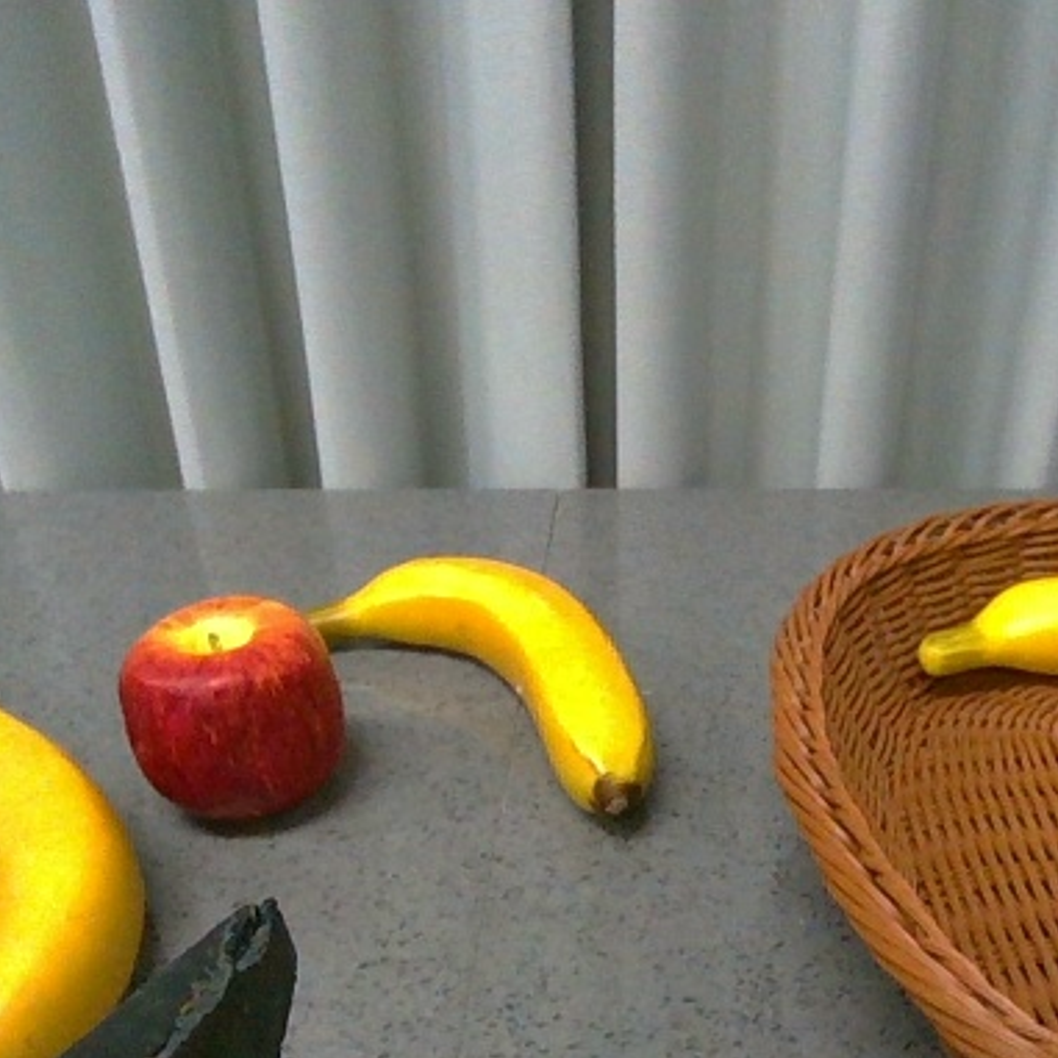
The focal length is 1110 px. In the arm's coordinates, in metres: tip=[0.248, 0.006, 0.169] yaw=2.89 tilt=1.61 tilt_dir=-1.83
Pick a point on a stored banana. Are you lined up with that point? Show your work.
Stored banana: pixel (506, 615)
Spot straight below the gripper: below the image
Gap right in the image: about -0.052 m
Gap up in the image: about 0.309 m
Image right, in the arm's axes = (cos(yaw), sin(yaw)) = (cos(2.89), sin(2.89)) = (-0.969, 0.249)
Image up, in the arm's axes = (-sin(yaw), cos(yaw)) = (-0.249, -0.969)
Move = gap right * image right + gap up * image up = -0.052 * (-0.969, 0.249) + 0.309 * (-0.249, -0.969) = (-0.027, -0.312) m
Goal = tip + move = (0.248, 0.006) + (-0.027, -0.312) = (0.221, -0.306) m
Distance to move = sqrt((-0.027)^2 + (-0.312)^2) = 0.313 m
Lined up (within 0.02 m)? 0.313 >= 0.02, so no
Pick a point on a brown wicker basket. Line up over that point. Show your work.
Brown wicker basket: pixel (1012, 831)
Spot straight below the gripper: below the image
Gap right in the image: about 0.110 m
Gap up in the image: about 0.201 m
Image right, in the arm's axes = (cos(yaw), sin(yaw)) = (cos(2.89), sin(2.89)) = (-0.969, 0.249)
Image up, in the arm's axes = (-sin(yaw), cos(yaw)) = (-0.249, -0.969)
Move = gap right * image right + gap up * image up = 0.110 * (-0.969, 0.249) + 0.201 * (-0.249, -0.969) = (-0.157, -0.167) m
Goal = tip + move = (0.248, 0.006) + (-0.157, -0.167) = (0.091, -0.161) m
Distance to move = sqrt((-0.157)^2 + (-0.167)^2) = 0.229 m
Already lined up (within 0.02 m)? 0.229 >= 0.02, so no
